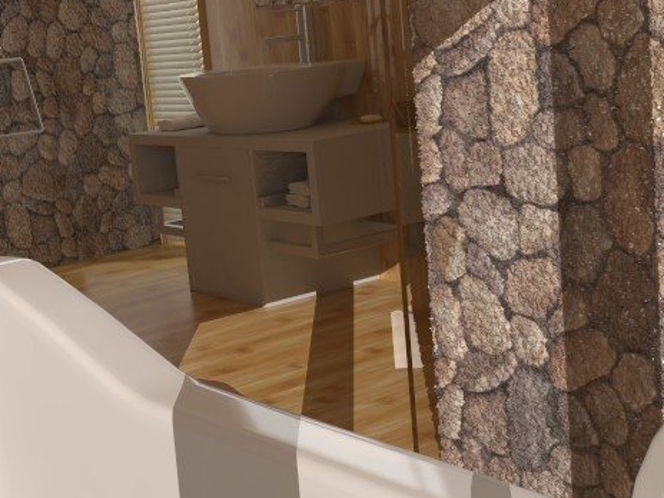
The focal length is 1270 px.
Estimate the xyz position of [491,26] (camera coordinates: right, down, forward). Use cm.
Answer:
(27, -38, 220)

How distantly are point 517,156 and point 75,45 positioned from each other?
136 inches

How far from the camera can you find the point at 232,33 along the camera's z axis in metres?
4.97

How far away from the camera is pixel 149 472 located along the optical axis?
1.26m

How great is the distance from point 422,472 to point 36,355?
1.93ft

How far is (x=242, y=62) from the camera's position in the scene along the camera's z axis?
16.3ft

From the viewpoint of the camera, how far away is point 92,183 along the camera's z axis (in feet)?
17.7

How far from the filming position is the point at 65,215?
5.33m

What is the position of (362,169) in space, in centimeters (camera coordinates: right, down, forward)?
(9, -25, 402)

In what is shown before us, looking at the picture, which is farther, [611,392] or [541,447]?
[541,447]

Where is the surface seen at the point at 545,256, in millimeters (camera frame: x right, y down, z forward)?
(363, 14, 2202)

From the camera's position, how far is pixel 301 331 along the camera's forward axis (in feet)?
12.8

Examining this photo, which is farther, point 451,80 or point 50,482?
point 451,80

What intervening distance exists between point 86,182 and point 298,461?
4.46 meters

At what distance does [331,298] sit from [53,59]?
177 cm

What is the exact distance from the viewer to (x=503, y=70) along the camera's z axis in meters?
2.20

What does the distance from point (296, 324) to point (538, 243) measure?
73.0 inches

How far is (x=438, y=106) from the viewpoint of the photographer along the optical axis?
2339 mm

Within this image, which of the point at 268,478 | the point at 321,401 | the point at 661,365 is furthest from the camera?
the point at 321,401

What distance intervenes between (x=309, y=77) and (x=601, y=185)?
7.25 ft

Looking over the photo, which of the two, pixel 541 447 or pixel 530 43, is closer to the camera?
pixel 530 43

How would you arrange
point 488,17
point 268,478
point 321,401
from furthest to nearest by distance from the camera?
1. point 321,401
2. point 488,17
3. point 268,478

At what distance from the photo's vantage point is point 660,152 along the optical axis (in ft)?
6.50
